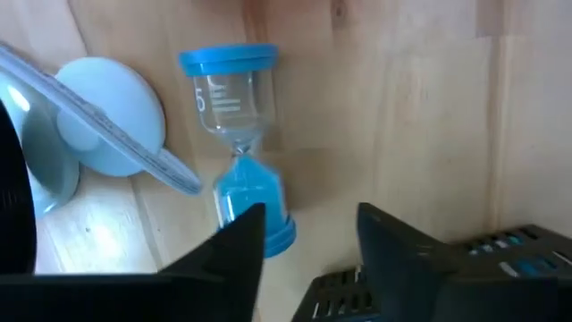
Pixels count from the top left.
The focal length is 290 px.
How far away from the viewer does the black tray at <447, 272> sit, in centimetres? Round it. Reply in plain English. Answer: The distance between the lens and the black tray at <447, 272> is 6 centimetres.
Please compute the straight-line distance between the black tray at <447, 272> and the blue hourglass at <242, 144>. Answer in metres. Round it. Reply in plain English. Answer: Between the black tray at <447, 272> and the blue hourglass at <242, 144>, the distance is 0.09 metres.
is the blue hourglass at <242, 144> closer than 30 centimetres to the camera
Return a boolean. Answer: True
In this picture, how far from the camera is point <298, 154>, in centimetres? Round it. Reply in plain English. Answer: Point <298, 154> appears at a camera distance of 16 centimetres.
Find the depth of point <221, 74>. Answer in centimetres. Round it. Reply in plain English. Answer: The distance from the camera to point <221, 74> is 11 centimetres.
